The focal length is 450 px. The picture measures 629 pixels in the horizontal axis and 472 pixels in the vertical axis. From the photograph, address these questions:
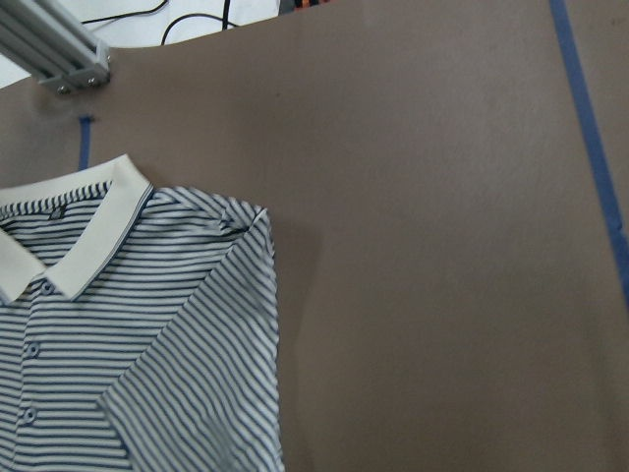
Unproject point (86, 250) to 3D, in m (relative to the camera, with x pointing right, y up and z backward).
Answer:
(-0.186, -0.013, -0.369)

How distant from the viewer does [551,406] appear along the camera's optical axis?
26.4 centimetres

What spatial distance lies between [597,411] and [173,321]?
0.927 ft

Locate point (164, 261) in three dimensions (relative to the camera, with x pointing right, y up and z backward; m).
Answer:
(-0.119, -0.021, -0.358)

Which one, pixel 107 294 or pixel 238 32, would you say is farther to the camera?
pixel 238 32

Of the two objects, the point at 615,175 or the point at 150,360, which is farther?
the point at 150,360

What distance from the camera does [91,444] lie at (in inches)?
12.99

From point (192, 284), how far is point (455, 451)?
21.3 cm

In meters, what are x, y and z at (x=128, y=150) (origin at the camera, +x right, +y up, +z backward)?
(-0.164, 0.073, -0.399)

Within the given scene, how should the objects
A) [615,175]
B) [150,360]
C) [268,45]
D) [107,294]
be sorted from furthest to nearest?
[268,45]
[107,294]
[150,360]
[615,175]

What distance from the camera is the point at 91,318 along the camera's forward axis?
0.360 meters

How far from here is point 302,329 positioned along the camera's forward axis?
31.5cm

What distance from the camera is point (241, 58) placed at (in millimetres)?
390

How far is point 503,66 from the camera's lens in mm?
326

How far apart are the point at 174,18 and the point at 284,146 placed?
1.086ft

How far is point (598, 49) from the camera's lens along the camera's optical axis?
311 mm

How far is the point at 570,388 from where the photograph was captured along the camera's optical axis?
0.866 feet

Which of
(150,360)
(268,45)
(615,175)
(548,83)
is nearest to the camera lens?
(615,175)

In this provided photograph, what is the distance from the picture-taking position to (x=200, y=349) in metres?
0.333

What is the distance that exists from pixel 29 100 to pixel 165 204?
0.214 metres

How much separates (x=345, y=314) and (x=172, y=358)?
5.26 inches

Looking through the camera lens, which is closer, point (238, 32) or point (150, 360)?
point (150, 360)

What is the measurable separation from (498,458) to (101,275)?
314 millimetres
